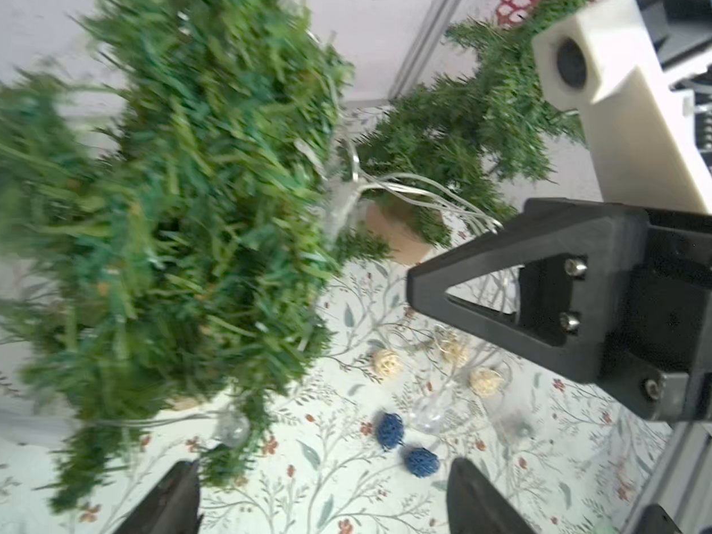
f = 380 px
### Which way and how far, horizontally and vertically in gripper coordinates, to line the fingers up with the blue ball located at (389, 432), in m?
0.059 m to the right; 0.227 m down

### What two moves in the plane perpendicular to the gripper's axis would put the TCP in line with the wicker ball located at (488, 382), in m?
0.196 m to the right; 0.252 m down

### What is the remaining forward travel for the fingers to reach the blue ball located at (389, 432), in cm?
20.6 cm

